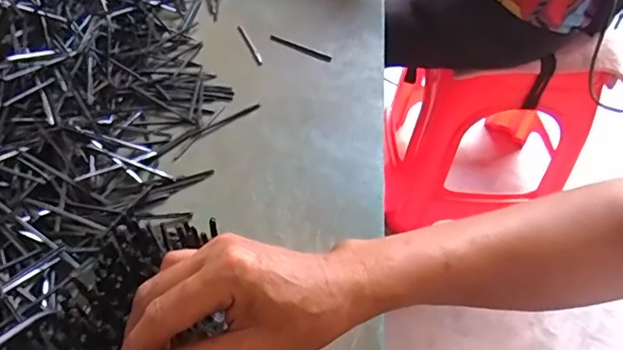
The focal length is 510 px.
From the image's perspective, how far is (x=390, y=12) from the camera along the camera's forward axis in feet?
2.876

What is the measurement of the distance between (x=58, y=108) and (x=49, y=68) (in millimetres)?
54

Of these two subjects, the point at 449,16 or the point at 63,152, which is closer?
the point at 63,152

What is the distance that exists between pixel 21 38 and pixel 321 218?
37.7 centimetres

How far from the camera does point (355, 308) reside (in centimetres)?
27.4

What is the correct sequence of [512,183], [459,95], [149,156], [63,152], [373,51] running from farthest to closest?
[512,183] > [459,95] > [373,51] > [149,156] > [63,152]

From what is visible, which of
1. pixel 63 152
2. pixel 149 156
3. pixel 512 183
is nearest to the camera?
pixel 63 152

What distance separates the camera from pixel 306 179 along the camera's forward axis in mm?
538

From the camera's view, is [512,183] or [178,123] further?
[512,183]

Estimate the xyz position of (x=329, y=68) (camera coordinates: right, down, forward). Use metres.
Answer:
(0.023, -0.139, 0.666)

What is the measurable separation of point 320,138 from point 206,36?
0.839 ft

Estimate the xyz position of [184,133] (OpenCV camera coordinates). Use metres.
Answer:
(-0.145, -0.047, 0.574)

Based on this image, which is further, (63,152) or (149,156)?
(149,156)

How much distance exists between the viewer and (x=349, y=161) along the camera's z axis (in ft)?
1.865

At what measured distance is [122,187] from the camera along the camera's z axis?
0.518 m

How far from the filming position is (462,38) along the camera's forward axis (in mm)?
867

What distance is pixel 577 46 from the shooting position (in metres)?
0.886

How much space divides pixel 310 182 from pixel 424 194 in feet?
2.129

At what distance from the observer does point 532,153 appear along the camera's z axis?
4.474 feet

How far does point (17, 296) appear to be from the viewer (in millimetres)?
406

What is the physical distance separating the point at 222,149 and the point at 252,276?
13.14 inches

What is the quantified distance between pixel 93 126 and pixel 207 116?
0.429 feet

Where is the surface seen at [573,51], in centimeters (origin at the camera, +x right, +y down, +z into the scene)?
(44.6, -21.0, 88.9)
